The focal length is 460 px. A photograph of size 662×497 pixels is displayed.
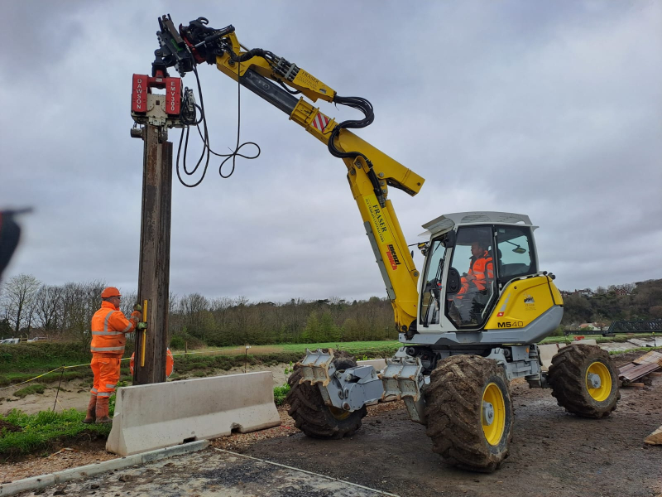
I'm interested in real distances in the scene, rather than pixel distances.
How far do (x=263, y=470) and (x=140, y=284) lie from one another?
3.13 meters

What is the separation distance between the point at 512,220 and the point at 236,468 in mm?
5121

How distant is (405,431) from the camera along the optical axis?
662 centimetres

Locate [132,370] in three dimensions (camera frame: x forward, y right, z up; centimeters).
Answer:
(620, -265, -163)

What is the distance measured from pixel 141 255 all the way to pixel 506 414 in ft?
16.7

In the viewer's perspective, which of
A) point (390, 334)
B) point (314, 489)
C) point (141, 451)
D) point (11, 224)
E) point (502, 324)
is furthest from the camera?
point (390, 334)

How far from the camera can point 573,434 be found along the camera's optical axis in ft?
20.8

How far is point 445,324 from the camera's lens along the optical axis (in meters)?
6.40

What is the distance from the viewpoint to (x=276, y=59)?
24.2 ft

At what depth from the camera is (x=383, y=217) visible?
7.26m

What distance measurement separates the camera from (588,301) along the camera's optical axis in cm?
4725

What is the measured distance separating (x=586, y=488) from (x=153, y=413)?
15.2 ft

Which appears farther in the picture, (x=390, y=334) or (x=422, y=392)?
(x=390, y=334)

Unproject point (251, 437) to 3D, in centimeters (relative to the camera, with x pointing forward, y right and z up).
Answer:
(622, -107, -254)

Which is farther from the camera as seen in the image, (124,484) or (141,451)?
(141,451)

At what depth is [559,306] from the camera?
271 inches

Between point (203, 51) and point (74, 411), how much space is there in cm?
610

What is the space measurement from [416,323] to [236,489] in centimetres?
363

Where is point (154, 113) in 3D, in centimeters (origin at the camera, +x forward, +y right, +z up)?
(677, -258, 198)

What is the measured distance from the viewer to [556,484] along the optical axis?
4.39 m

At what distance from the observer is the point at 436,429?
4.61m

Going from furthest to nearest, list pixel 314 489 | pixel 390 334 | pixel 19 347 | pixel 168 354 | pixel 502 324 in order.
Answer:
pixel 390 334
pixel 19 347
pixel 168 354
pixel 502 324
pixel 314 489

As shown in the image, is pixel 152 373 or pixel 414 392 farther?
pixel 152 373
